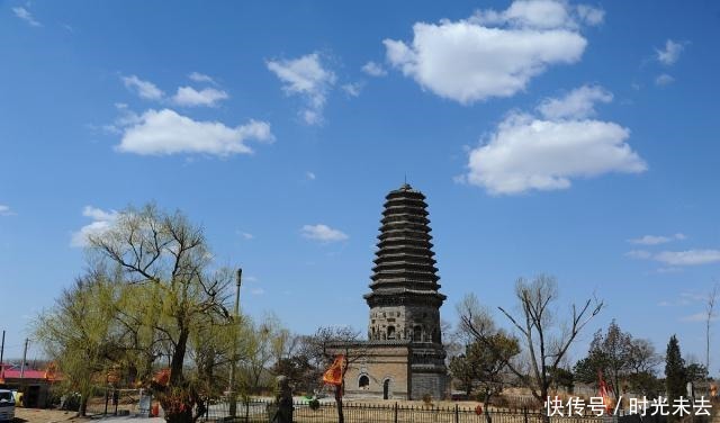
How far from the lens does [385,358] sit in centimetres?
4641

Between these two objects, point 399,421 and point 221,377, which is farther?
point 399,421

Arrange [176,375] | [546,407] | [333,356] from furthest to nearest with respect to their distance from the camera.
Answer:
[333,356] → [546,407] → [176,375]

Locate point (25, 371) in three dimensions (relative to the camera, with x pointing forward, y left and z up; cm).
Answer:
(4125, 2168, -1039)

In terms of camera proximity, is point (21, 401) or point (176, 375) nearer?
point (176, 375)

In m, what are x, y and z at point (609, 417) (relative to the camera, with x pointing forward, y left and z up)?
(21.88, -8.56, -7.09)

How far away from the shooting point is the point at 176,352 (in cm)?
1869

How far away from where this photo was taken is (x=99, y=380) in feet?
66.7

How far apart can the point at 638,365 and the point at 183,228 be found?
1969 inches

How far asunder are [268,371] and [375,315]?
23778 millimetres

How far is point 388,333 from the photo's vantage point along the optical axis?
160 ft

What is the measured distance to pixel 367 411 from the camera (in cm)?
3269

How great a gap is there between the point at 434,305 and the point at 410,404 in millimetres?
9950

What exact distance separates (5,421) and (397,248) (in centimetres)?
3233

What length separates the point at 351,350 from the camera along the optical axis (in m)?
47.2

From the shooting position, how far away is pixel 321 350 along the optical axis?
53938 millimetres

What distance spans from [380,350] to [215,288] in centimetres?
2839

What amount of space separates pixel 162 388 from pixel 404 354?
97.4ft

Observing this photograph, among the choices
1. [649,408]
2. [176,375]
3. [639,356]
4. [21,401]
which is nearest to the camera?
[176,375]

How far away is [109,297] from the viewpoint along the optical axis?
1903 centimetres

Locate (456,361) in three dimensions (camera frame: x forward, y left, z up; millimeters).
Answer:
(51969, -7850, -12258)

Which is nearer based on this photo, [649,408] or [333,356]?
[649,408]

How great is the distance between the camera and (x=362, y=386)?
46.7 meters
